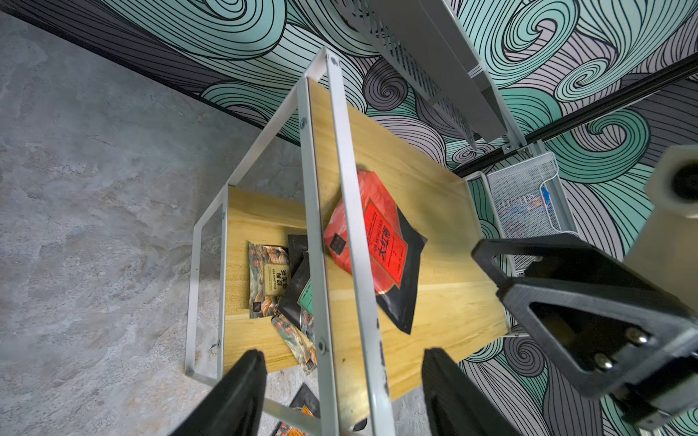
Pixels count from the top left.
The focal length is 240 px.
### camera to the frame bar at (353,245) distance pls
A: 11.8 cm
B: 7.2 cm
A

### camera to the red sachet at (381,249) distance pls
A: 16.3 cm
B: 9.2 cm
A

### camera to point (602,158) distance pls
A: 61.1 cm
B: 125.8 cm
A

### camera to point (597,297) distance pls
A: 8.0 cm
B: 45.1 cm
C: 25.3 cm
D: 14.2 cm
D

### camera to point (620,237) distance pls
A: 106.6 cm
B: 30.5 cm
C: 16.3 cm
D: 57.0 cm
D

### camera to point (358,124) distance pls
A: 11.9 cm
B: 7.1 cm
C: 20.0 cm
D: 4.2 cm
C

